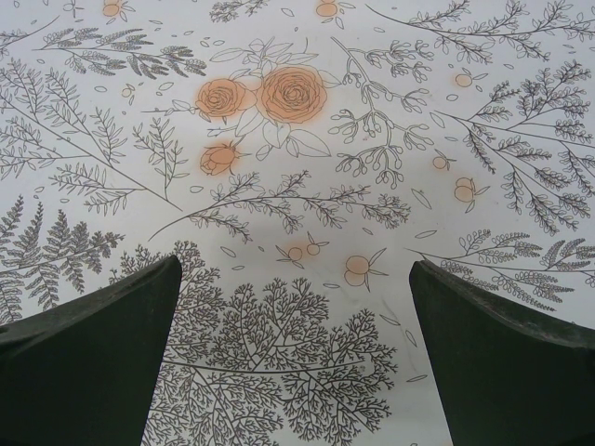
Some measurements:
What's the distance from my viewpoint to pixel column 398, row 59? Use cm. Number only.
21.2
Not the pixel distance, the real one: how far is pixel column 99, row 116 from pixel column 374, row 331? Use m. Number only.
0.191
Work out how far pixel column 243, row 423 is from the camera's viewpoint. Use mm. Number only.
157
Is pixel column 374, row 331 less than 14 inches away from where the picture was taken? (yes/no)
Yes
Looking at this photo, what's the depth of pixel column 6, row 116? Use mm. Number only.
213
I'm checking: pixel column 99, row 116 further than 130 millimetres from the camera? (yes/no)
Yes
